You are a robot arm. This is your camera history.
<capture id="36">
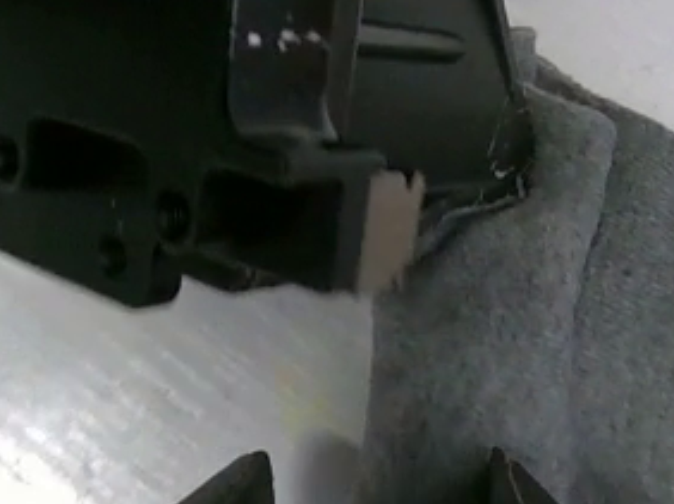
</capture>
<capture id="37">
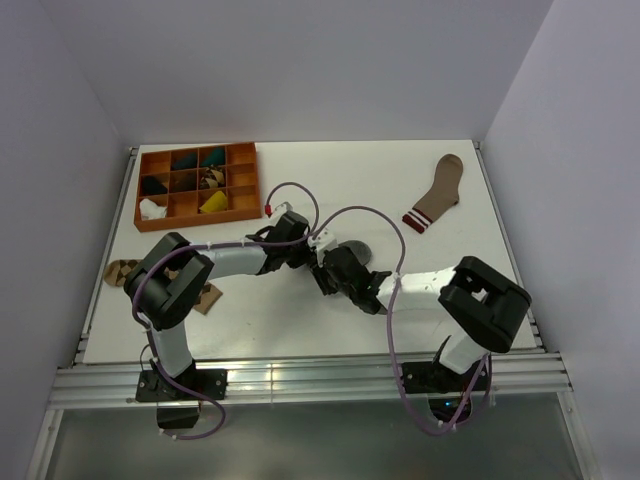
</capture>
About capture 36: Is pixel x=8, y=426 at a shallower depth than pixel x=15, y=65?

no

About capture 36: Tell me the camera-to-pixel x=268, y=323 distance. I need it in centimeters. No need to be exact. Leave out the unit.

17

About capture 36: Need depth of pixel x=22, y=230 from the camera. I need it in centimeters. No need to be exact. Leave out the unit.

9

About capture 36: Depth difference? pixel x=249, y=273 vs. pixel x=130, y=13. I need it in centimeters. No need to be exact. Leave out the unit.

2

